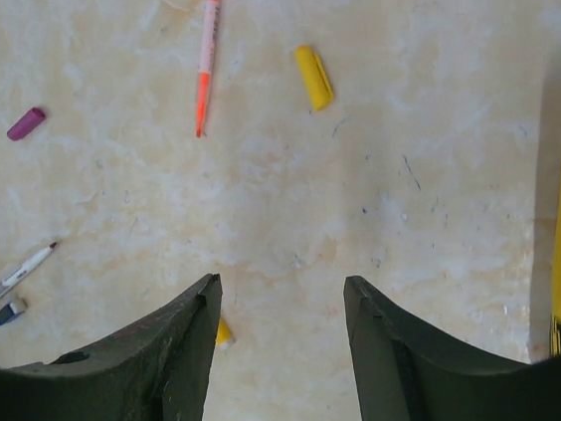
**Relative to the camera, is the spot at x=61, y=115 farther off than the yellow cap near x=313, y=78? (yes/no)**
Yes

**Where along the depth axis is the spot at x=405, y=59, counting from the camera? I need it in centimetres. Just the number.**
24.0

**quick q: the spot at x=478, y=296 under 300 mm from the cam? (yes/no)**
Yes

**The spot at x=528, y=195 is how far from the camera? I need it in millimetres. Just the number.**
223

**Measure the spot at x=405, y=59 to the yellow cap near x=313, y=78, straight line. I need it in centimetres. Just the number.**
5.8

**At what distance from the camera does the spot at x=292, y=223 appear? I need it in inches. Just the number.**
11.0

